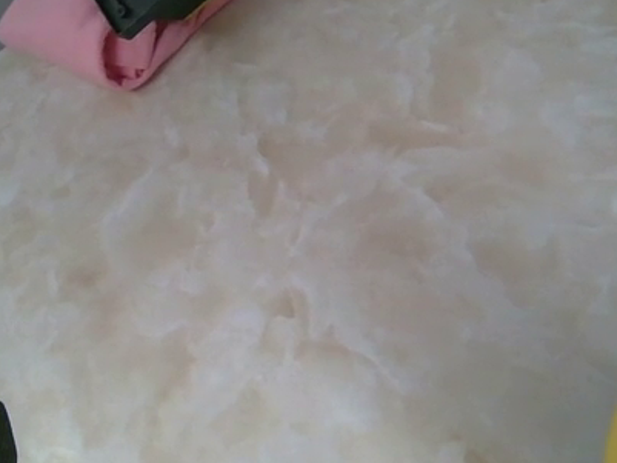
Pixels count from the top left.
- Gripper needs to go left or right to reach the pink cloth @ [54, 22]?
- left
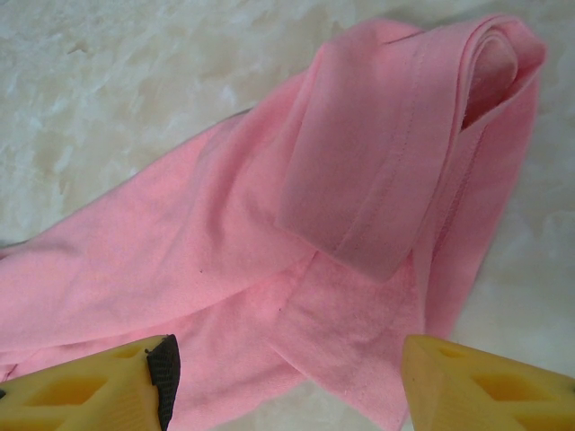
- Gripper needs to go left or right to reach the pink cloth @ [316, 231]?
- right
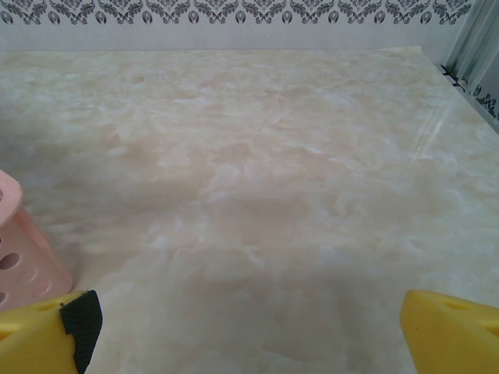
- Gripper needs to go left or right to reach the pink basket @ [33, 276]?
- left
